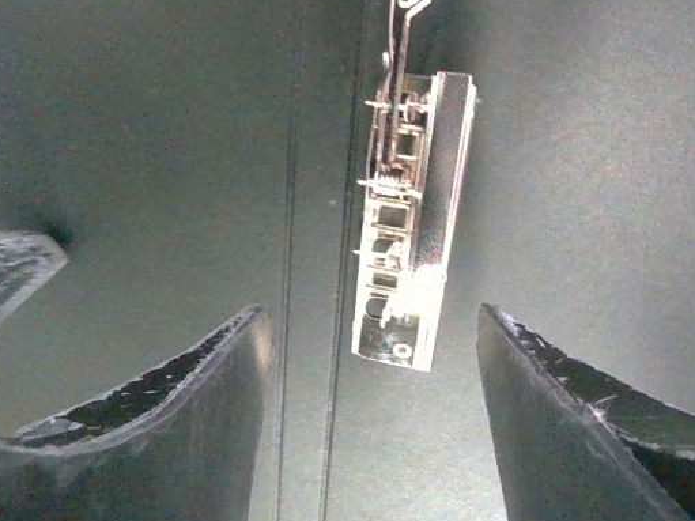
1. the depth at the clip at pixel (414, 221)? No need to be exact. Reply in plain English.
It's about 186 mm away.
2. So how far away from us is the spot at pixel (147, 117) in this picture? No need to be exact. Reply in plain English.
Maybe 195 mm.
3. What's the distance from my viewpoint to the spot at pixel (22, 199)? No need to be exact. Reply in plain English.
214 mm.
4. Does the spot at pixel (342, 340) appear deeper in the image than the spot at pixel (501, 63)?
Yes.
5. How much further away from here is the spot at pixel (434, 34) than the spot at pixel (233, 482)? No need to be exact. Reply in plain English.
It's 66 mm farther away.
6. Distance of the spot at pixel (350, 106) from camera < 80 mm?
No.
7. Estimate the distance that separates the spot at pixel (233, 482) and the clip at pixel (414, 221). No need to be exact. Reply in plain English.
Straight line: 107 mm.
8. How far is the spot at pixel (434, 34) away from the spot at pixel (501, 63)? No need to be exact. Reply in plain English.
Around 21 mm, point to point.
